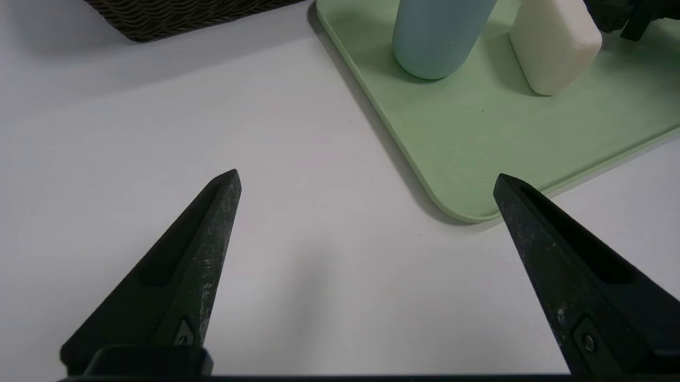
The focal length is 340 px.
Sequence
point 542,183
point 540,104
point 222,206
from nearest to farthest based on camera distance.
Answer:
1. point 222,206
2. point 542,183
3. point 540,104

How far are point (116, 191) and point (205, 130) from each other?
0.076 m

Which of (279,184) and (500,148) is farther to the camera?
(500,148)

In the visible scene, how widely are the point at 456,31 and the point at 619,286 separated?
22.5 centimetres

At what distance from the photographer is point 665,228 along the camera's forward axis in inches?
9.95

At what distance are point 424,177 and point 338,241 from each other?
7.7 cm

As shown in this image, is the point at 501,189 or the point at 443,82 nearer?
the point at 501,189

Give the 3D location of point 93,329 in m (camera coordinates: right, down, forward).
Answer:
(-0.046, 0.025, 0.063)

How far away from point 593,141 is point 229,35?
33.0 cm

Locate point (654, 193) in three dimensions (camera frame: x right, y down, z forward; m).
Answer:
(0.247, 0.001, 0.266)

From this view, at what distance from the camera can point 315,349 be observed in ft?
0.667

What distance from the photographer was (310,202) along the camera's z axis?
0.244 m

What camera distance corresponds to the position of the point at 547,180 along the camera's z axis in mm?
263

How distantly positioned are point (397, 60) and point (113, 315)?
28.8 cm

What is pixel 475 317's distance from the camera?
217mm

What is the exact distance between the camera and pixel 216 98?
27.9 centimetres

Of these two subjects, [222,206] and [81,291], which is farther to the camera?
[81,291]

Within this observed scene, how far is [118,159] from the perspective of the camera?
250mm

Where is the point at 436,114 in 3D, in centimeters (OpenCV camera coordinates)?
(8.0, -6.5, 28.3)

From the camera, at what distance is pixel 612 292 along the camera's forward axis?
2.77 inches

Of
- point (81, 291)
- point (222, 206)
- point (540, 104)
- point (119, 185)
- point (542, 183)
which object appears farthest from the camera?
point (540, 104)

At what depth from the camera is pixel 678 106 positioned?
305 mm

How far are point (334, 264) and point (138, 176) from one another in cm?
15.5
